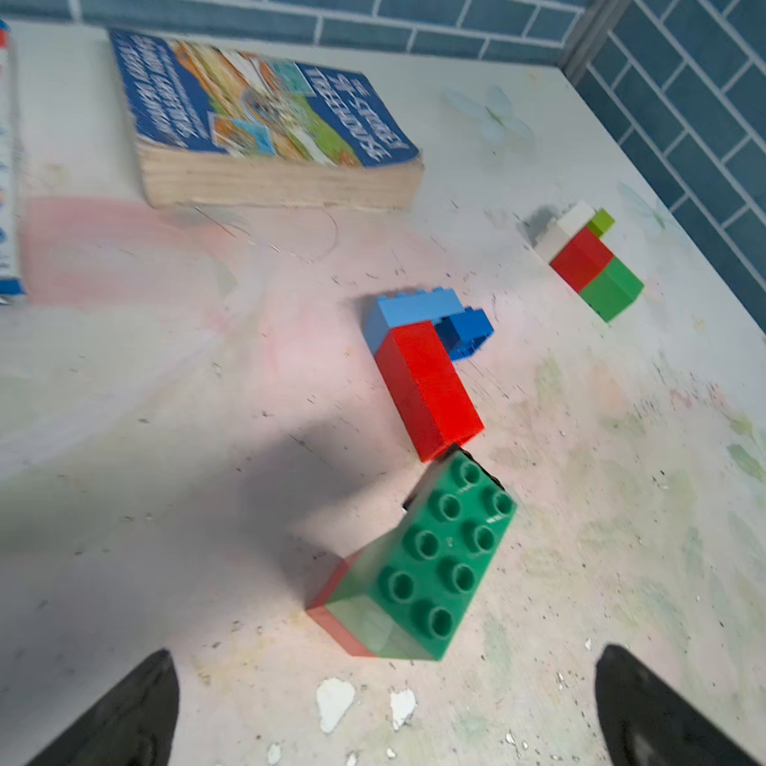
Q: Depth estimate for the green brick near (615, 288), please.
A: 38.4 centimetres.
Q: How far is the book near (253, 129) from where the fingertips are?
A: 31.4 centimetres.
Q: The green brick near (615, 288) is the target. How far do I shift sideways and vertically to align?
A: 20.5 centimetres to the right, then 0.5 centimetres up.
